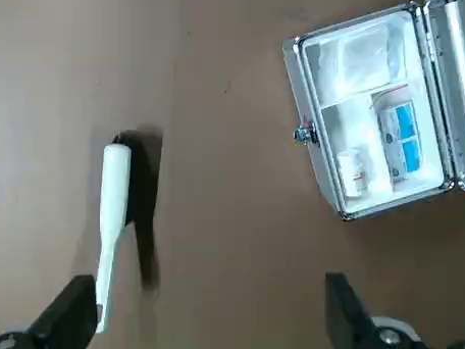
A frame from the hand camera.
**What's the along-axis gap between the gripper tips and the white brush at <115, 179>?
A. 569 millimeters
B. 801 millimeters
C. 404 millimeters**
C.

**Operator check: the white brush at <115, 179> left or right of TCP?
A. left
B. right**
A.

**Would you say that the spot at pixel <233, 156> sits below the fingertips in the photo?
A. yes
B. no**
B.

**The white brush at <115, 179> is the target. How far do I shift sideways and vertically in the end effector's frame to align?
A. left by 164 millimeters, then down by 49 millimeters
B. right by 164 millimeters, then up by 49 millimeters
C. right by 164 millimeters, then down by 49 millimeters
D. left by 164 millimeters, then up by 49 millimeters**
A.

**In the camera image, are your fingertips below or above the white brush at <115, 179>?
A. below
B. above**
A.

